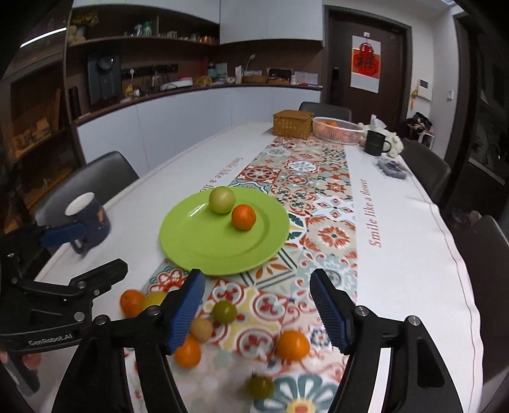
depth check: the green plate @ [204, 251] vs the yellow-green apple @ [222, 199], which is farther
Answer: yellow-green apple
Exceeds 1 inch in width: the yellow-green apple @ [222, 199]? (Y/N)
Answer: Y
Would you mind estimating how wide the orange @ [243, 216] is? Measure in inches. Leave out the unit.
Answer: 1.6
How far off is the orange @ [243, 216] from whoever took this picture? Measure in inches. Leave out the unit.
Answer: 12.4
